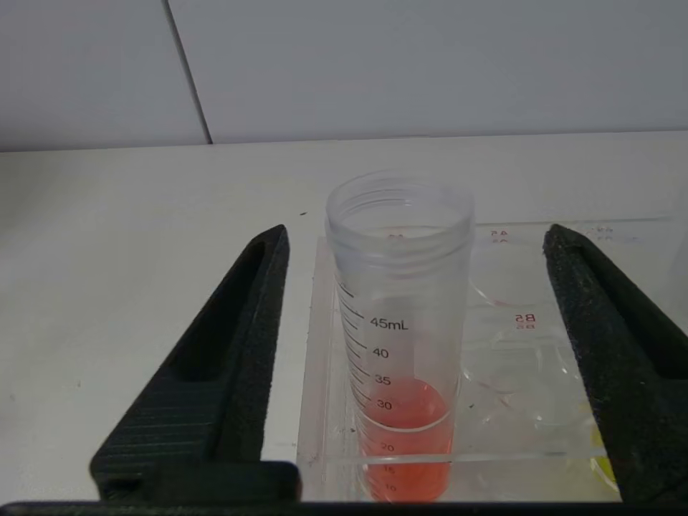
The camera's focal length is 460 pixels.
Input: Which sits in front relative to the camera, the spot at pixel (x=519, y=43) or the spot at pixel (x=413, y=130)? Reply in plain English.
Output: The spot at pixel (x=519, y=43) is closer.
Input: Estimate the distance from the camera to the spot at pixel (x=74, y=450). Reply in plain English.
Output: Roughly 19.5 cm.
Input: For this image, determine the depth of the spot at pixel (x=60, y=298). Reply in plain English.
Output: The depth is 25.2 cm.
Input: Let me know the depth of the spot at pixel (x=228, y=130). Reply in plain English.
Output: Depth: 33.9 cm.
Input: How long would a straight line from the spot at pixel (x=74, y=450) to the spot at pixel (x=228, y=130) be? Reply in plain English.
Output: Roughly 22.5 cm.
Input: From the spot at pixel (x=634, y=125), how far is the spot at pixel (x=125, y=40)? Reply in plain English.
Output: Straight line: 35.0 cm.
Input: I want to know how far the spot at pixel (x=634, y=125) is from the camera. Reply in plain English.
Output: Around 31.9 cm.
